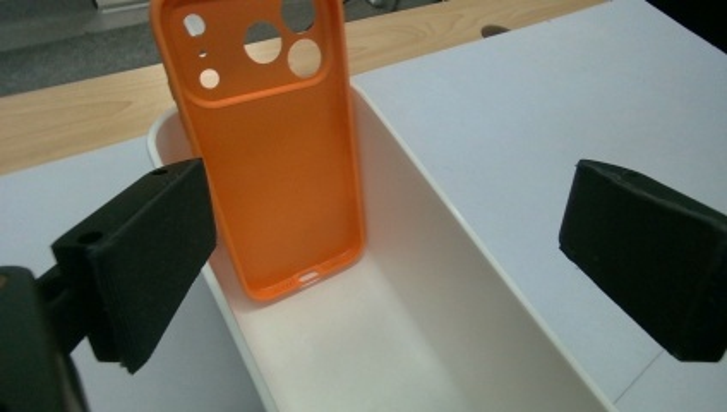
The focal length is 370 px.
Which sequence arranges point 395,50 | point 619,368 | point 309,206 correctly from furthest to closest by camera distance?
point 395,50 > point 619,368 > point 309,206

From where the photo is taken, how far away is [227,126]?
0.160 meters

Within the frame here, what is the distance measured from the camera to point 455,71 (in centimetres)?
35.9

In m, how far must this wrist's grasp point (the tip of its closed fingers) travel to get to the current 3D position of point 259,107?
0.085

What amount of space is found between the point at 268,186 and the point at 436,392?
13.8 centimetres

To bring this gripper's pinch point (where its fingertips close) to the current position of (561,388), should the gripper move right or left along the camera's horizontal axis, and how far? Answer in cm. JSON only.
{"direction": "right", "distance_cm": 6.5}

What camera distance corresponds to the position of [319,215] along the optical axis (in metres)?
0.206

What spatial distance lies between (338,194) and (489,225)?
0.122 metres

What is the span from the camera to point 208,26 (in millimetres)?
143

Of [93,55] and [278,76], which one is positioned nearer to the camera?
[278,76]

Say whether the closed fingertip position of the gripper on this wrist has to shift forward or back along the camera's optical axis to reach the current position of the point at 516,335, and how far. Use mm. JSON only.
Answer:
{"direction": "forward", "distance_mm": 34}

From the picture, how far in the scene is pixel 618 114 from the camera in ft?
1.203

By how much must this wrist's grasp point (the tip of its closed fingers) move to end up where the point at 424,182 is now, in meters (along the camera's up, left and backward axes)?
(0.005, -0.021, -0.051)

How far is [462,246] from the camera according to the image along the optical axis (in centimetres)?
15.0

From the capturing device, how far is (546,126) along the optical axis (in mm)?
337

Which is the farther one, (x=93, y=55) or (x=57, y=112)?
(x=93, y=55)

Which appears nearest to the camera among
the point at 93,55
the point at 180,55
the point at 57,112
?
the point at 180,55

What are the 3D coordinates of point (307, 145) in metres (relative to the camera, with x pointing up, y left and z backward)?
(0.030, 0.028, -0.184)

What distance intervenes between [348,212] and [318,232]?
0.069 feet

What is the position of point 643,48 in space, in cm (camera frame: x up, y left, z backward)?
(19.0, -33.9, -44.7)

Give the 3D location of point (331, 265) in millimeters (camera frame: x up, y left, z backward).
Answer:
(-35, 19, -221)

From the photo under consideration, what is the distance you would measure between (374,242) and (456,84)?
203 mm

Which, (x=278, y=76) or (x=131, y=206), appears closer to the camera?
(x=131, y=206)

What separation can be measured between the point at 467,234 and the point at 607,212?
0.068m

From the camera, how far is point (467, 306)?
0.163 metres

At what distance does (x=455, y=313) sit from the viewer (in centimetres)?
17.3

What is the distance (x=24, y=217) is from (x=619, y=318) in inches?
14.62
